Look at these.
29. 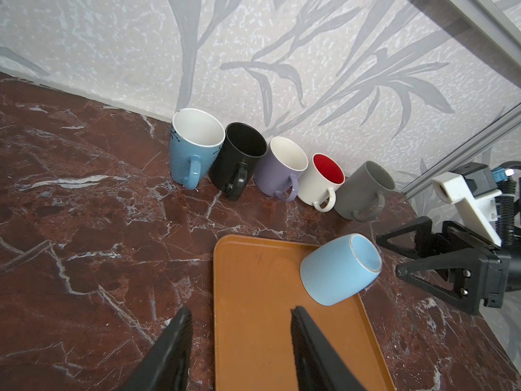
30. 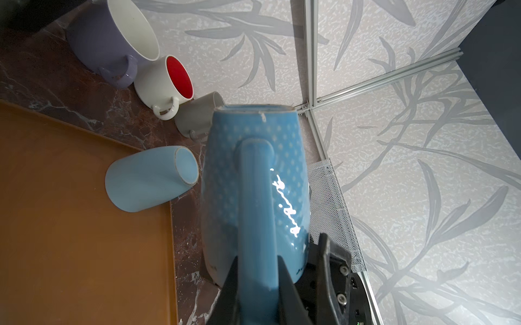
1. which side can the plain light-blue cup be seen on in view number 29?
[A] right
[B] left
[A]
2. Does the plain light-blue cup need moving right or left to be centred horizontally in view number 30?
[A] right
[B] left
[A]
